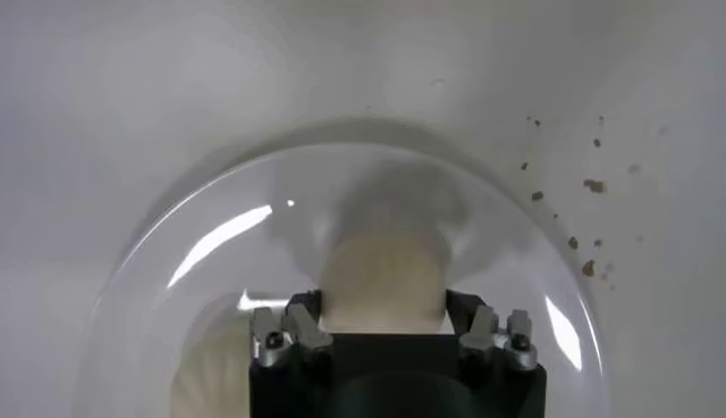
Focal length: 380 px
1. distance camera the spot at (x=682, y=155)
The depth is 26.1 cm.
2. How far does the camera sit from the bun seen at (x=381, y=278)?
23.1 cm from the camera.
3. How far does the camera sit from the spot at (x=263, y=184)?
Around 22.9 cm.
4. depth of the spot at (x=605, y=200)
Close to 25.9 cm.
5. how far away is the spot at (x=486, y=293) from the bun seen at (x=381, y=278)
About 7.1 cm apart.
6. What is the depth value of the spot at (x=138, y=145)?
Around 24.7 cm.
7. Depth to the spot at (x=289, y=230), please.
Somewhere near 23.8 cm.
